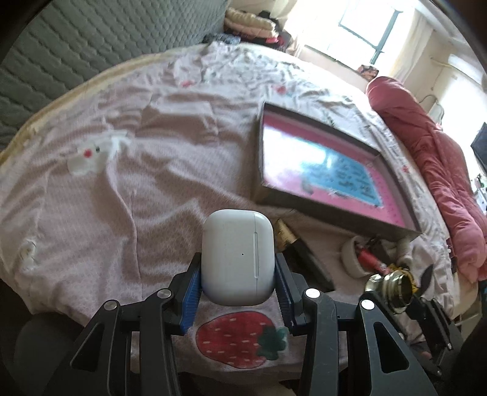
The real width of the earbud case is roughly 4.1 cm.
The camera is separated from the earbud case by 10.0 cm.
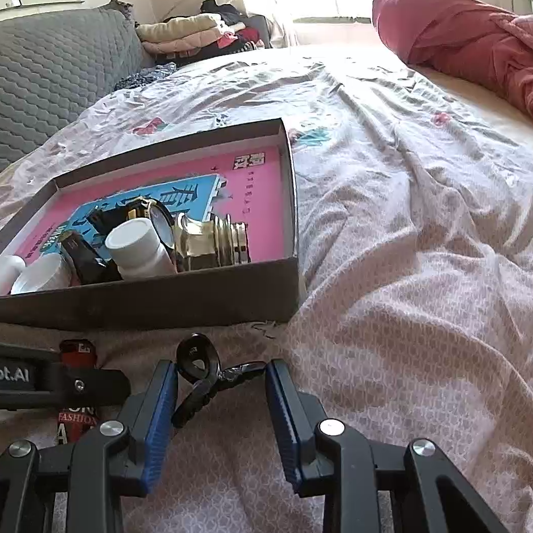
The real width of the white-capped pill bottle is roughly 2.5 cm.
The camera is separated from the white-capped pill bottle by 14.1 cm.
